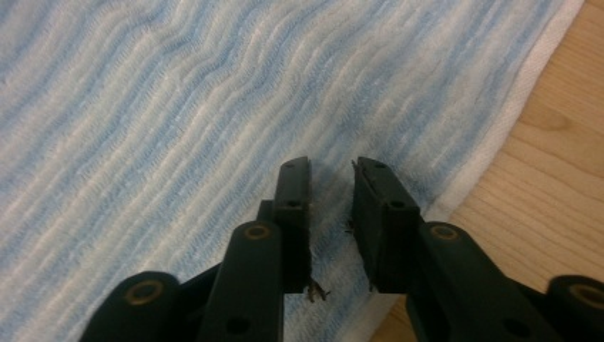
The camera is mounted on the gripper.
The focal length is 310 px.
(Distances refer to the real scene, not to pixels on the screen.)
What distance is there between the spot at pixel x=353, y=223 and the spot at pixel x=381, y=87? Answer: roughly 0.057 m
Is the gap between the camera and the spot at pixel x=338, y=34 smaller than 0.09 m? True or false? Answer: false
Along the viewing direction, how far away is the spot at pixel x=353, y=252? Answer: roughly 0.111 m
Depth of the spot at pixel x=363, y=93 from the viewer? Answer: roughly 0.123 m
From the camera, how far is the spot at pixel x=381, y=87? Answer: roughly 0.123 m
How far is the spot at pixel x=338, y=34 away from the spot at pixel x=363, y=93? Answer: roughly 0.028 m
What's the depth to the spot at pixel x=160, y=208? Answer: roughly 0.117 m
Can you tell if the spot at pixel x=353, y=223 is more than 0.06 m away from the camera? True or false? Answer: true
